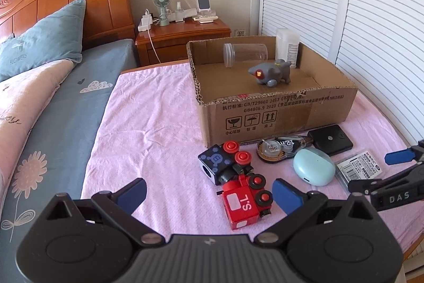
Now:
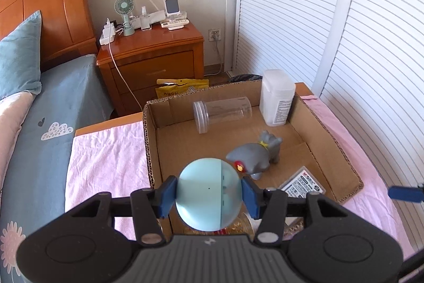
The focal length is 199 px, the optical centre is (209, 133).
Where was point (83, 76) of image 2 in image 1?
[123, 52]
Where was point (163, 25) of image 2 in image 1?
[195, 19]
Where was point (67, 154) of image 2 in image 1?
[105, 99]
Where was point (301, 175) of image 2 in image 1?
hidden
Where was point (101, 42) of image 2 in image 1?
[139, 29]
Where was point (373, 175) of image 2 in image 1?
[376, 111]
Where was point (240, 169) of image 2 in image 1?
[259, 74]
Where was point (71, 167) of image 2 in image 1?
[115, 91]
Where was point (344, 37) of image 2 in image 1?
[347, 21]
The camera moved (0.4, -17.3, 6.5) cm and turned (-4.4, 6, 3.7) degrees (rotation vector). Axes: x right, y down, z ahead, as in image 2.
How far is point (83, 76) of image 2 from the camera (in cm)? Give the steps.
Match in image 1: (123, 52)
Lens distortion: too large to triangulate
Depth by eye ≈ 65.5 cm
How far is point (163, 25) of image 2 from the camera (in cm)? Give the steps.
Match in image 1: (195, 19)
Lens distortion: too large to triangulate
Depth by eye ≈ 84.3 cm
